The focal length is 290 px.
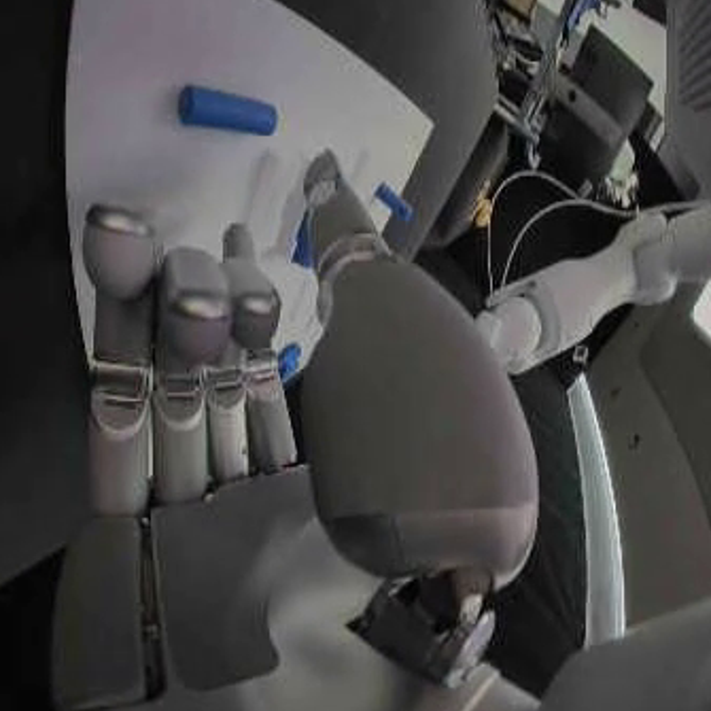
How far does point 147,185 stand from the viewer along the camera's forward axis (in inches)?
3.83

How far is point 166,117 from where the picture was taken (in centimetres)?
8.5

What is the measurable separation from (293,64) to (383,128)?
0.132m

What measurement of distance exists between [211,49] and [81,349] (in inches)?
5.92

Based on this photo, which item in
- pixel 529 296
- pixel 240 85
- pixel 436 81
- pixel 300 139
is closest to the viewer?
pixel 240 85

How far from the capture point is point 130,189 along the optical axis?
0.091 m

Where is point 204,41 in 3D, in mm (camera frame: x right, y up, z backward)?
(-58, 104, -76)

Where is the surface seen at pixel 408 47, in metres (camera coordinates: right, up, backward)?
(0.058, 0.207, -0.188)

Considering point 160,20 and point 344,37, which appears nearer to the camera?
point 160,20

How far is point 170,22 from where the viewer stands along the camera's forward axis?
60 millimetres

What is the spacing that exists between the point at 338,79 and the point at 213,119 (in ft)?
0.332

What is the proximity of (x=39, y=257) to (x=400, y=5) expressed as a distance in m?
0.264

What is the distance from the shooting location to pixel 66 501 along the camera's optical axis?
168 mm

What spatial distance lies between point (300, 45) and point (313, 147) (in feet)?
0.209

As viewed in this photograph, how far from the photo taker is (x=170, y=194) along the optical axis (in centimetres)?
11.1

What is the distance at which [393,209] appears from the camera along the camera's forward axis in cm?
28.4

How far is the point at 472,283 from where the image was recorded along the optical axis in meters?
2.888

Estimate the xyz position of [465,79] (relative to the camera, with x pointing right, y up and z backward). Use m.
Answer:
(0.178, 0.306, -0.325)

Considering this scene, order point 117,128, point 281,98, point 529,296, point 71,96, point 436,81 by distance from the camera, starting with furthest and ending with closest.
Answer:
point 529,296 → point 436,81 → point 281,98 → point 117,128 → point 71,96

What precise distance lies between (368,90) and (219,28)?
0.135 meters

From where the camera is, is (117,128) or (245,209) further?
(245,209)

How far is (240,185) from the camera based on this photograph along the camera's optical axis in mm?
146

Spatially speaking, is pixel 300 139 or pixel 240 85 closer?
pixel 240 85
